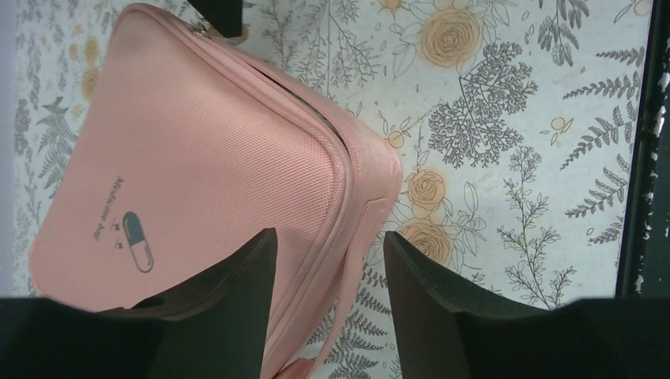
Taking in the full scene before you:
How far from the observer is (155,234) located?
20.6 cm

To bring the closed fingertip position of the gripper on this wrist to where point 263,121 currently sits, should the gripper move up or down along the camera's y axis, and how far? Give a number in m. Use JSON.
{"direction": "up", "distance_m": 0.056}

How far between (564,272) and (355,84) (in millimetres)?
191

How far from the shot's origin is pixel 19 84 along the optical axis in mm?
473

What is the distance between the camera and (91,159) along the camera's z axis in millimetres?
238

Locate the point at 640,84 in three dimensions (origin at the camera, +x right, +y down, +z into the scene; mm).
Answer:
(171, -62, 190)

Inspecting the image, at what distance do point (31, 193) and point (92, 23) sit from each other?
25.3 centimetres

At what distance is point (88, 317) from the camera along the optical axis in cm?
3.9

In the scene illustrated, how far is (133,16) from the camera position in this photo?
220 millimetres

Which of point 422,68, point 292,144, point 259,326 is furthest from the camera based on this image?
point 422,68

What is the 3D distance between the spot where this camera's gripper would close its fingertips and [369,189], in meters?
0.039

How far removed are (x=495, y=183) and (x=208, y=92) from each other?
7.33 inches

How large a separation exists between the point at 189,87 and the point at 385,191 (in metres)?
0.129

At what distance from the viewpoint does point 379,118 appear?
0.835 feet

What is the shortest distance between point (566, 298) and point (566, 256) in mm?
26

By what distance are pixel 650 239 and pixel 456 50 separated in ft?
0.528

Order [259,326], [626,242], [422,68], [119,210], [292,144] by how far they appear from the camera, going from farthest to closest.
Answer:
[422,68] → [119,210] → [626,242] → [292,144] → [259,326]

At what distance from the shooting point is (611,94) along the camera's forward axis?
0.640 ft

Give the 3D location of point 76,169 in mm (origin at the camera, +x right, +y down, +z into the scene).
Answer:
(-193, -18, 249)

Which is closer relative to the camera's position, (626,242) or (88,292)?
(626,242)

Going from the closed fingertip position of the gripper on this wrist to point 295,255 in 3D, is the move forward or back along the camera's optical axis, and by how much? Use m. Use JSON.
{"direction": "forward", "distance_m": 0.019}

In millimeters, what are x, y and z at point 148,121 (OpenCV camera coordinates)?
(-116, -44, 207)

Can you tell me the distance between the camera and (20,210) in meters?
0.482

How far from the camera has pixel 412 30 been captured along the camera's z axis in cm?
24.3

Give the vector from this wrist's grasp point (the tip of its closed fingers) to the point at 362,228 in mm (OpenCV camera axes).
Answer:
(16, 0, 34)

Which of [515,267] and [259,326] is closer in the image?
[259,326]

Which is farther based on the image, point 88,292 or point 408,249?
point 88,292
